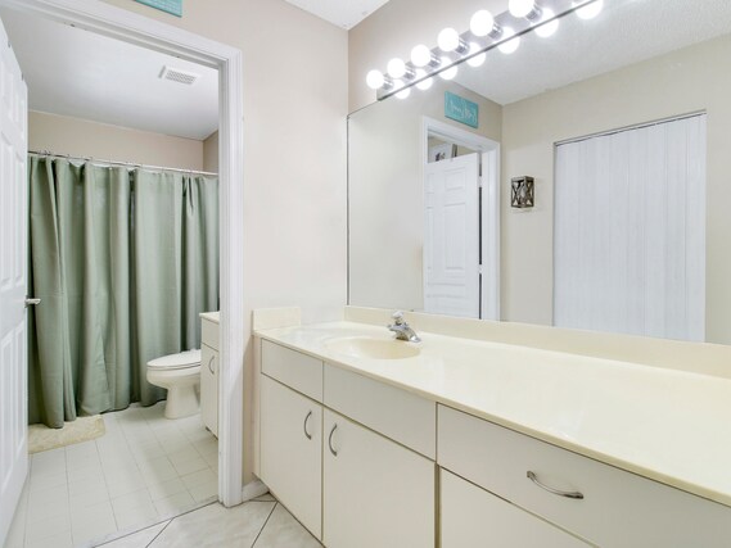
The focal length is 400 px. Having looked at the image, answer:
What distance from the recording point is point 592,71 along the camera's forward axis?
122 cm

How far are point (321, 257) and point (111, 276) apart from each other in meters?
1.88

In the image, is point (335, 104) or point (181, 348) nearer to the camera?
point (335, 104)

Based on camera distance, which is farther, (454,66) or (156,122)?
(156,122)

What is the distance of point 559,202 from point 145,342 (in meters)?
2.95

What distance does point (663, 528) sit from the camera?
1.92 feet

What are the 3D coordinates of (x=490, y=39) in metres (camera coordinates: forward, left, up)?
(1.47, -0.47, 0.88)

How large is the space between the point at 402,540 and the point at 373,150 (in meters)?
1.65

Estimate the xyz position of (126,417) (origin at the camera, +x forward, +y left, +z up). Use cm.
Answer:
(280, 164, -99)

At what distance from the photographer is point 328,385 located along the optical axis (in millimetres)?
1307

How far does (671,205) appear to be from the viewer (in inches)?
41.7

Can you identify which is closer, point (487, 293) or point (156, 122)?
point (487, 293)

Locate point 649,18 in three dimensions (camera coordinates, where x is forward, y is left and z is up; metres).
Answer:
(1.09, -0.81, 0.73)

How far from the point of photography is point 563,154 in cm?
131

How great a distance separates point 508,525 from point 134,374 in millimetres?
3027

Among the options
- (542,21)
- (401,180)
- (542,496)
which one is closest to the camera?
(542,496)

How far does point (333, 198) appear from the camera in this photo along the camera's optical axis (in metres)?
2.08

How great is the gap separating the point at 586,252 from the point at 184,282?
2.94m

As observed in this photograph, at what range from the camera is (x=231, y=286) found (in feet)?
5.66

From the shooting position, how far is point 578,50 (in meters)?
1.25

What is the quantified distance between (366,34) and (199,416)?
2.62 metres

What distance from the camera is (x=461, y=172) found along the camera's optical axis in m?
1.63

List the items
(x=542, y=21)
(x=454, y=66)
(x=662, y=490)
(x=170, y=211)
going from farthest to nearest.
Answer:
(x=170, y=211)
(x=454, y=66)
(x=542, y=21)
(x=662, y=490)
